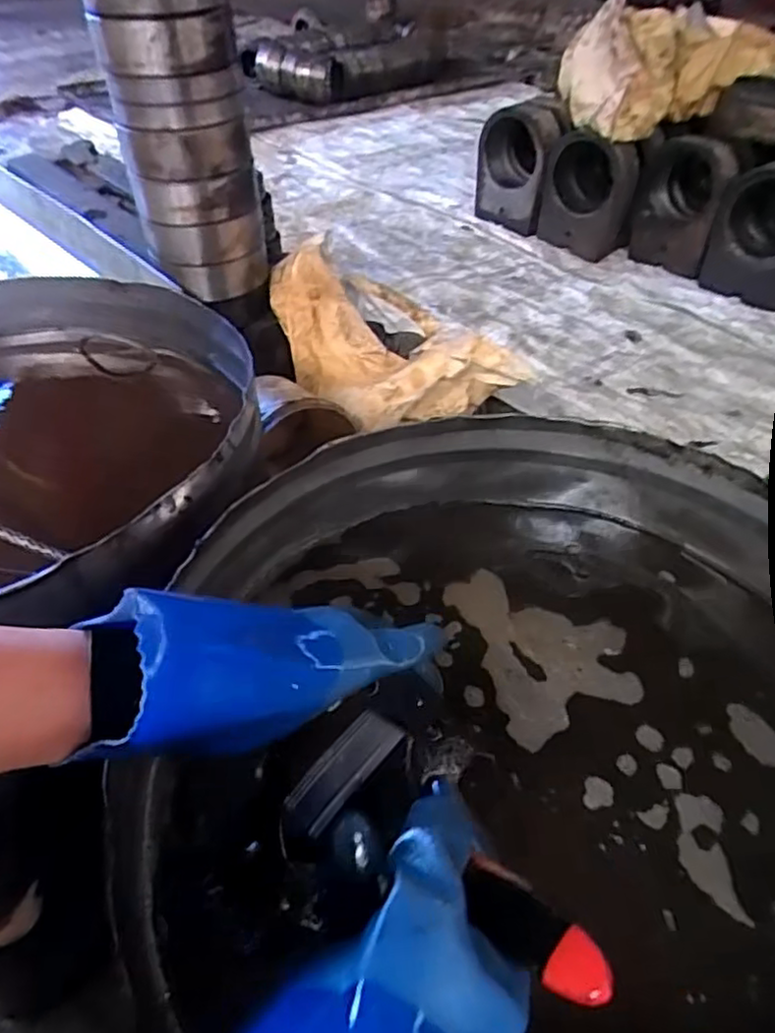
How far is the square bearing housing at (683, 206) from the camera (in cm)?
146.3
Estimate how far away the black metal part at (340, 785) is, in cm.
33.4
